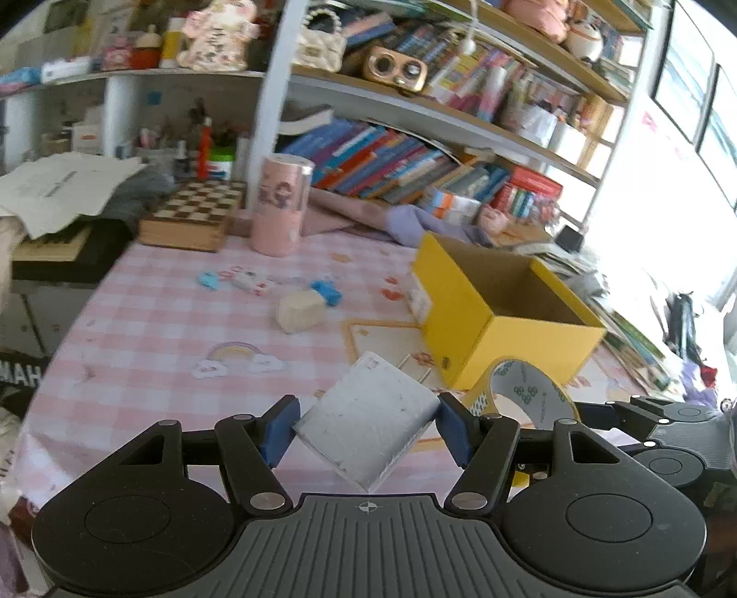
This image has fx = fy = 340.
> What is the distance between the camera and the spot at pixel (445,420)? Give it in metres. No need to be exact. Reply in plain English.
Measured from the camera, the spot at pixel (445,420) is 0.13 metres away.
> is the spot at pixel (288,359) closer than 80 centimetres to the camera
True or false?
true
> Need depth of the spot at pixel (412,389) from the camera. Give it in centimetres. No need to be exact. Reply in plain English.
In camera coordinates, the spot at pixel (412,389) has a depth of 14 centimetres.
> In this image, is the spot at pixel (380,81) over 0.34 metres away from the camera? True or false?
true
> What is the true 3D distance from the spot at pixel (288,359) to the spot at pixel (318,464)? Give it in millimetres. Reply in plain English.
The vector from the spot at pixel (288,359) to the spot at pixel (318,464) has a length of 135 millimetres.
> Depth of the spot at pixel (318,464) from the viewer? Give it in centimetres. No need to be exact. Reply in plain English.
The estimated depth of the spot at pixel (318,464) from the camera is 29 centimetres.
